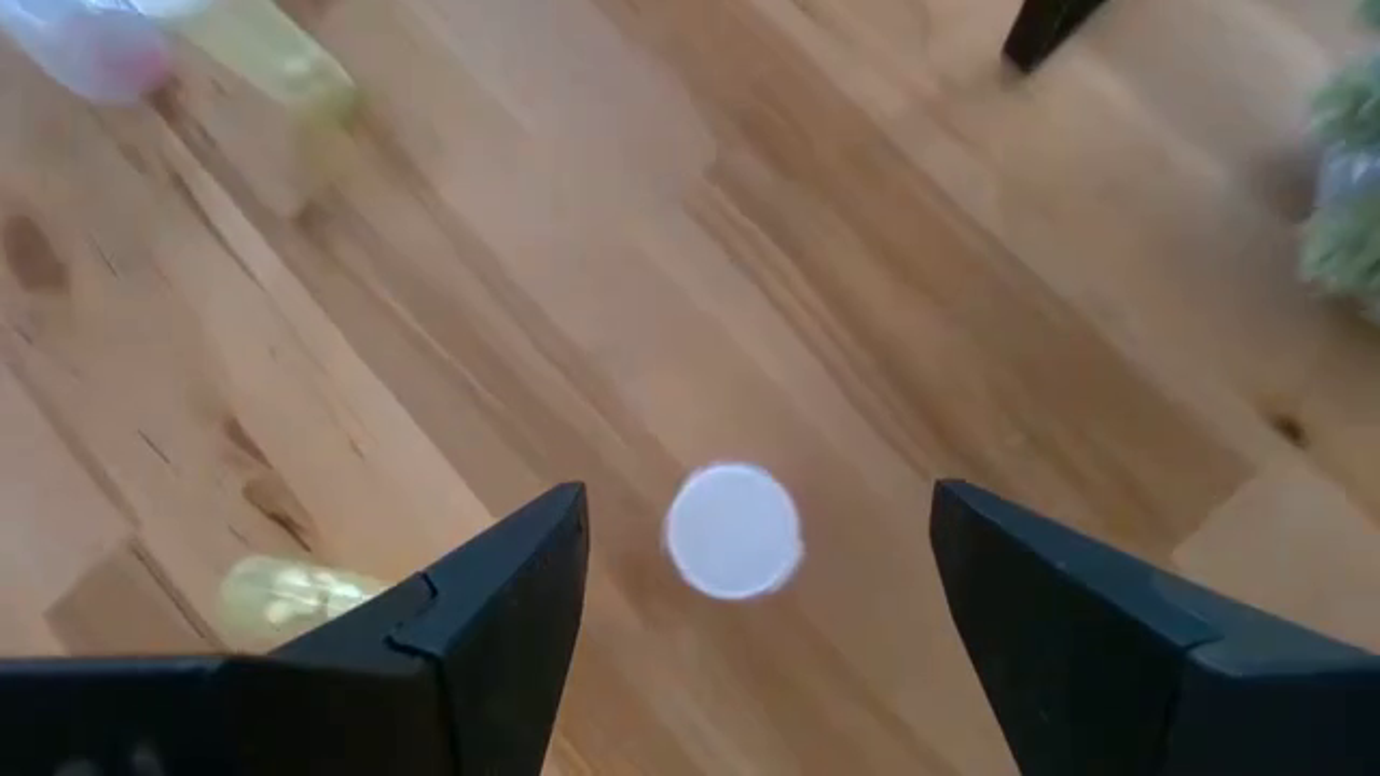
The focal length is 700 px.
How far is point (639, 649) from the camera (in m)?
0.202
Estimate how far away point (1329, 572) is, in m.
0.185
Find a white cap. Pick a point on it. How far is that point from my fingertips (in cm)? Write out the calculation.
Where the fingertips would meet: pixel (771, 509), depth ≈ 10.9 cm
White cap: pixel (736, 546), depth ≈ 20.2 cm
Ahead = object depth - fingertip depth = 20.2 - 10.9 = 9.3 cm
Right of the fingertips ≈ -0.1 cm
Down from the fingertips ≈ 2.7 cm
Total distance = √(ahead² + right² + down²) = √(9.3² + (-0.1)² + 2.7²) = 9.7 cm
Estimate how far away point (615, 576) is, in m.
0.205
